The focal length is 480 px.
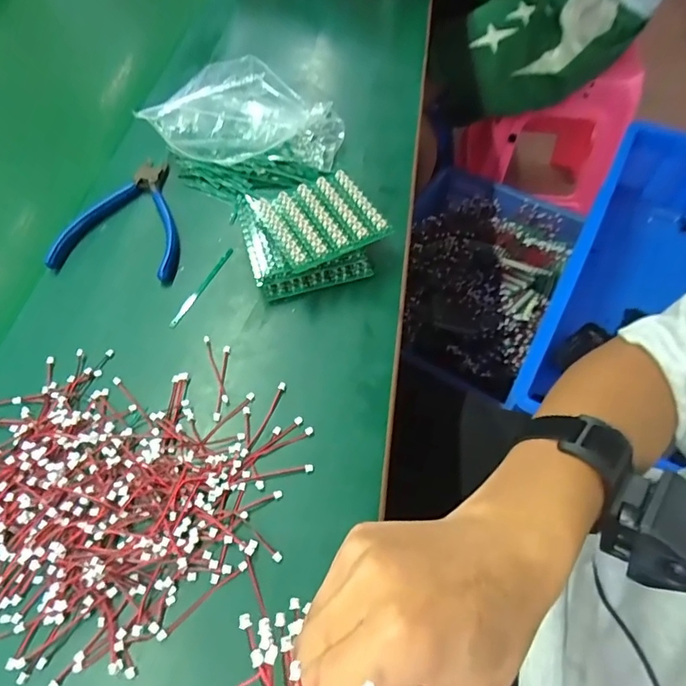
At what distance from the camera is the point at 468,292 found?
0.85 meters

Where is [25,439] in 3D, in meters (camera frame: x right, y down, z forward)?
(-0.207, 0.063, 0.313)

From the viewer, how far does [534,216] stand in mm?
1018

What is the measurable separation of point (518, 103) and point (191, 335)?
100.8 centimetres

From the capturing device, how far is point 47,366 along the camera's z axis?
34.8cm

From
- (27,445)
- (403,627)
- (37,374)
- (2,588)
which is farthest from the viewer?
(37,374)

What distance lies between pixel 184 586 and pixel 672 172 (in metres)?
1.09

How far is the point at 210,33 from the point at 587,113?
95.5 centimetres

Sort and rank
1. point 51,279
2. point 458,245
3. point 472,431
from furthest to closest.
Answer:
point 458,245 → point 472,431 → point 51,279

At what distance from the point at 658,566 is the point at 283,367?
245 millimetres

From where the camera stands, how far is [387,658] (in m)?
0.16

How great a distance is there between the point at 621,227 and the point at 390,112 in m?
0.66

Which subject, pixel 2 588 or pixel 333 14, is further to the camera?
pixel 333 14

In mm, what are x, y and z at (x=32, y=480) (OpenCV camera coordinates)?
(-191, 85, 295)

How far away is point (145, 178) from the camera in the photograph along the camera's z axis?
444 mm

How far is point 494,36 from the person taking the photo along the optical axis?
97.0cm

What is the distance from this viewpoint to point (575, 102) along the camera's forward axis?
109.1cm

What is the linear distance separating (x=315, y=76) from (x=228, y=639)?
1.777 feet

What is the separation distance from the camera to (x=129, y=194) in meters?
0.44

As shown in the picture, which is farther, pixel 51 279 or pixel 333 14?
pixel 333 14

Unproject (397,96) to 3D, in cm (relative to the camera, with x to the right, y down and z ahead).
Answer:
(6.5, -29.3, 57.1)

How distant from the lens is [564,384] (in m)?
0.34

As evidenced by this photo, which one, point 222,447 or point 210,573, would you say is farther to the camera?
point 222,447
